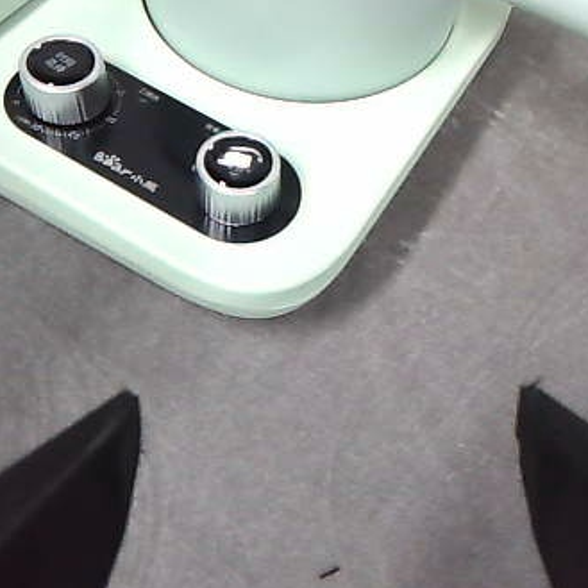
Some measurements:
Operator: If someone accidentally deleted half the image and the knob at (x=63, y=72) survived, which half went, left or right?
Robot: Right.
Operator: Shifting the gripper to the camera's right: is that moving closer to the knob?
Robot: No.
